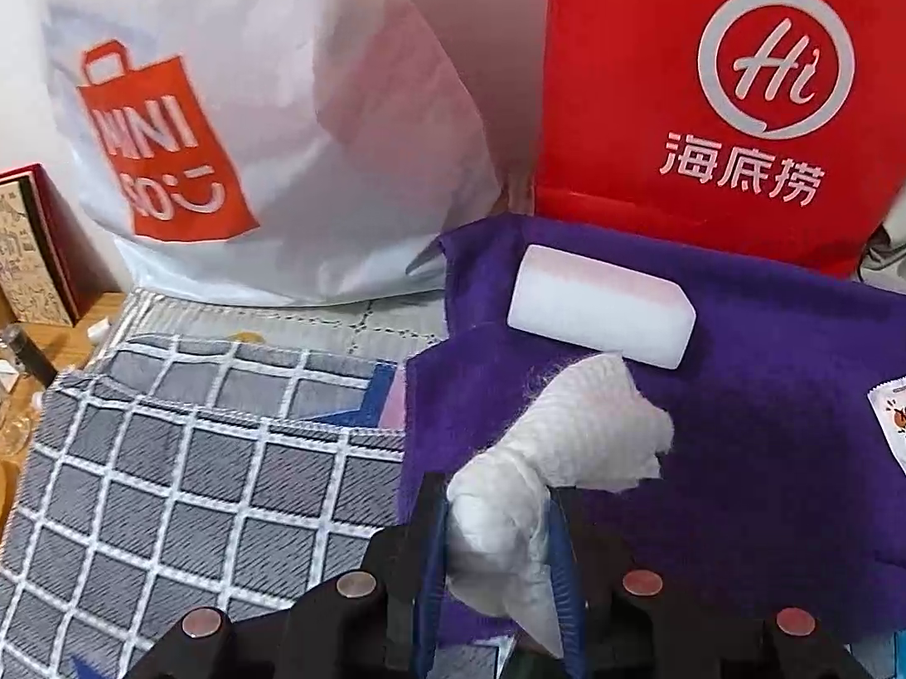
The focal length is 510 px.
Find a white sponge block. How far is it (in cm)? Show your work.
Pixel: (600, 319)
Opposite edges: (514, 283), (692, 330)
Apparent size = √((692 - 514)² + (330 - 283)²) = 184 px
Physical size ≈ 8.1 cm
Distance = focal length × physical size / apparent size = 510 × 8.1 / 184 = 22.5 cm
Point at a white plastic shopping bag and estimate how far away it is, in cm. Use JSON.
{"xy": [230, 56], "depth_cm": 13.3}
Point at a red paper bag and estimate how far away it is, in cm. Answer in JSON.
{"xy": [743, 31], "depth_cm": 17.9}
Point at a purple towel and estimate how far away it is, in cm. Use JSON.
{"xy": [793, 429], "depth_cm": 24.5}
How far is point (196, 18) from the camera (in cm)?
12.0
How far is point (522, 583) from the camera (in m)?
0.113
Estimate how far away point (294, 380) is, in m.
0.251
